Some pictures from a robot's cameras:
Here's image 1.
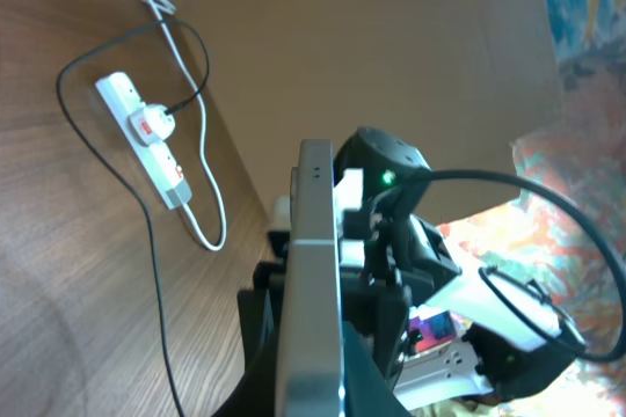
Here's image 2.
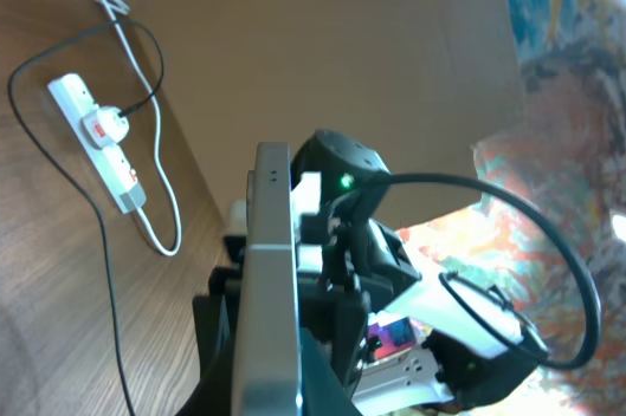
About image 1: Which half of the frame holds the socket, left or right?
left

